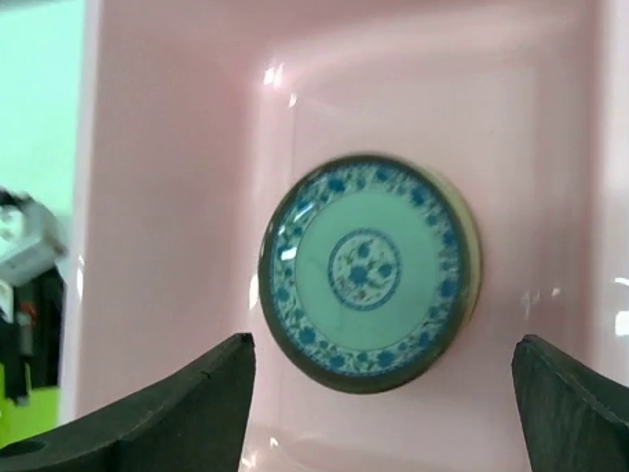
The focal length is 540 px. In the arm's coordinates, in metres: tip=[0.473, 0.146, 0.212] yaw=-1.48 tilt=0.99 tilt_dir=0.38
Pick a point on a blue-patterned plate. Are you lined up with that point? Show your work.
Blue-patterned plate: at (370, 263)
Going straight down, the gripper lands at: (526, 322)
Offset right in the picture ~ -0.091 m
Offset up in the picture ~ 0.039 m
Picture right, in the arm's axes = (cos(yaw), sin(yaw)) = (cos(-1.48), sin(-1.48)) = (0.091, -0.996)
Picture up, in the arm's axes = (-sin(yaw), cos(yaw)) = (0.996, 0.091)
Move = offset right * picture right + offset up * picture up = -0.091 * (0.091, -0.996) + 0.039 * (0.996, 0.091) = (0.031, 0.094) m
Target = tip + move = (0.473, 0.146) + (0.031, 0.094) = (0.504, 0.240) m
Distance to move = sqrt(0.031**2 + 0.094**2) = 0.099 m
Lined up (within 0.02 m)? 0.099 >= 0.02, so no
